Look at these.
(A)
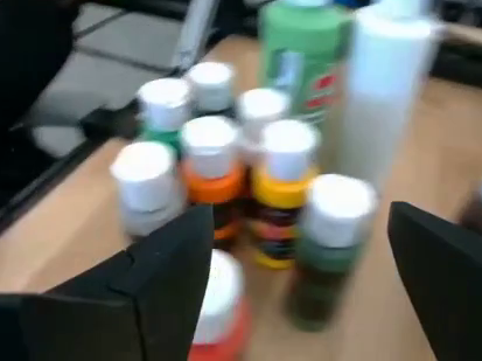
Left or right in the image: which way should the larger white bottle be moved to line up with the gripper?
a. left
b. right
a. left

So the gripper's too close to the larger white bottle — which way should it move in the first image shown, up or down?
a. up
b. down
b. down

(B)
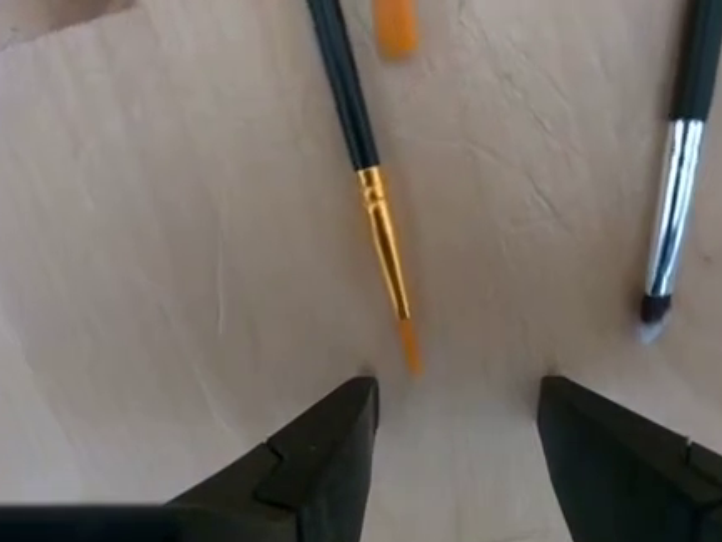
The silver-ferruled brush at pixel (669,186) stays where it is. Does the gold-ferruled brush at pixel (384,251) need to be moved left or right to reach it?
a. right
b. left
a. right

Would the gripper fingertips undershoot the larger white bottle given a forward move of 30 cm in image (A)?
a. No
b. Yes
a. No

